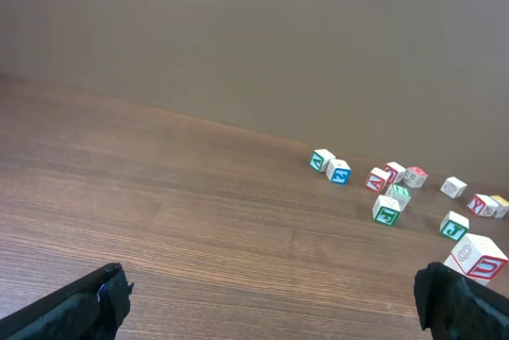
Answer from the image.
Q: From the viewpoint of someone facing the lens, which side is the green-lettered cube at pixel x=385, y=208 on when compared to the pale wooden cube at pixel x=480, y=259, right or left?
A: Right.
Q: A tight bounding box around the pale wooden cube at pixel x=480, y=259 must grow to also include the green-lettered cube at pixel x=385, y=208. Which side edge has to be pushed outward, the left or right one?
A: Left.
